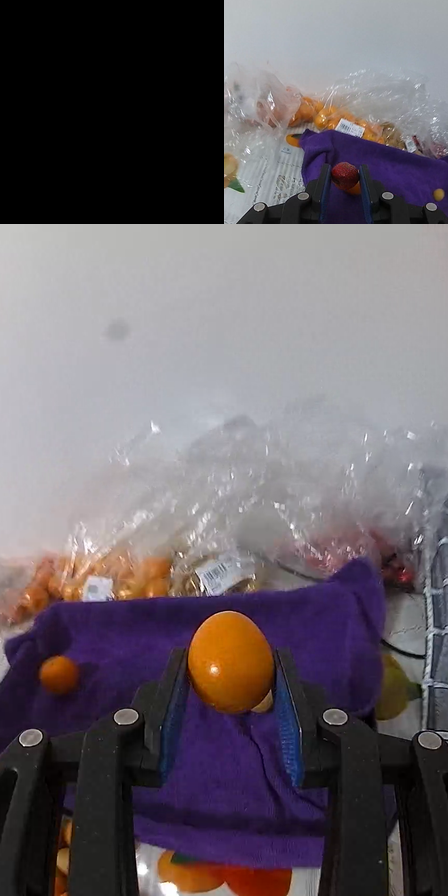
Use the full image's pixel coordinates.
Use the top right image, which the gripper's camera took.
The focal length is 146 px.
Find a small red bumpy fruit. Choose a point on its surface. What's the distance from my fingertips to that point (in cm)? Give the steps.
Where the fingertips would meet: pixel (344, 168), depth: about 13.1 cm
Small red bumpy fruit: pixel (345, 175), depth: about 11.2 cm
Forward = object depth - fingertip depth = 11.2 - 13.1 = -1.9 cm
Right of the fingertips: about 0.0 cm
Down from the fingertips: about 0.0 cm
Total distance = sqrt(forward^2 + right^2 + down^2) = sqrt((-1.9)^2 + 0.0^2 + 0.0^2) = 1.9 cm
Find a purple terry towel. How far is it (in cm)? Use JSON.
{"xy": [394, 175], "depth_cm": 27.1}
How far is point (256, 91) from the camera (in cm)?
21.5
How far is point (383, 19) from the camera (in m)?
0.278
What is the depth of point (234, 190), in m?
0.143
